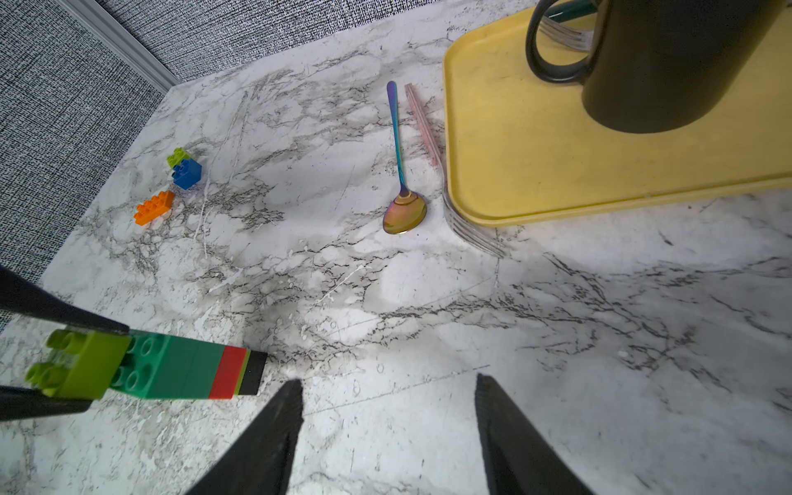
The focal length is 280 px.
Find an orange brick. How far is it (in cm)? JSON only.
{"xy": [155, 207], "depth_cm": 43.0}
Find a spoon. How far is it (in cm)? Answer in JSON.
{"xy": [405, 213], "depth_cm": 23.1}
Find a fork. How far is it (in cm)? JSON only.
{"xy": [474, 234], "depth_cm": 21.5}
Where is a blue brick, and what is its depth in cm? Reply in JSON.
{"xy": [188, 169], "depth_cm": 42.2}
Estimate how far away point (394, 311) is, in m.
0.22
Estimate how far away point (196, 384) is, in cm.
17.5
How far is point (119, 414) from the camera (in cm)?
28.8
